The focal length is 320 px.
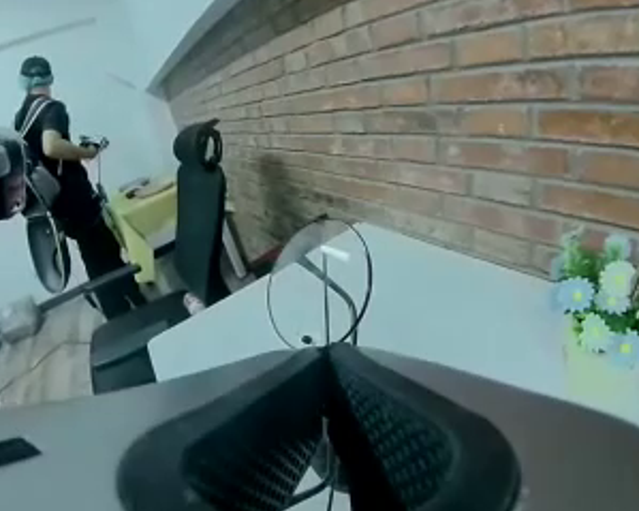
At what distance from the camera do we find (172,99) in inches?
85.61

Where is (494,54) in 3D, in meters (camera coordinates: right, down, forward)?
(0.266, -0.291, 0.384)

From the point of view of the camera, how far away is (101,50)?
199.5cm

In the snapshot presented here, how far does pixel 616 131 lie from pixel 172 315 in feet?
4.589

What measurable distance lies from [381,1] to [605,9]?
0.386 metres

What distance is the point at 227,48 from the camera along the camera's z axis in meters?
1.056

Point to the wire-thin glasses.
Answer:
(319, 283)

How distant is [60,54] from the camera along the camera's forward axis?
1.849 m

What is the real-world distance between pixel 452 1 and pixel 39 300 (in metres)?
3.310

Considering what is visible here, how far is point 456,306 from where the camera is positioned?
53.5 cm

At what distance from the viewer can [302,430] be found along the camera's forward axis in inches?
4.17

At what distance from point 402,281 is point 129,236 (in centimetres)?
155.4

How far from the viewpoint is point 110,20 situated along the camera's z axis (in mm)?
1925

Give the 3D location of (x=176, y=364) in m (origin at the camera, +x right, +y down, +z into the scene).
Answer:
(-0.256, 0.203, 0.565)

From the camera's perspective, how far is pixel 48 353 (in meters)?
1.847

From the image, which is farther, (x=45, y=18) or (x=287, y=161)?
(x=45, y=18)

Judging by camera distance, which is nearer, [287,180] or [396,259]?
[396,259]

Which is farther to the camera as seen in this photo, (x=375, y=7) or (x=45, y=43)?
(x=45, y=43)
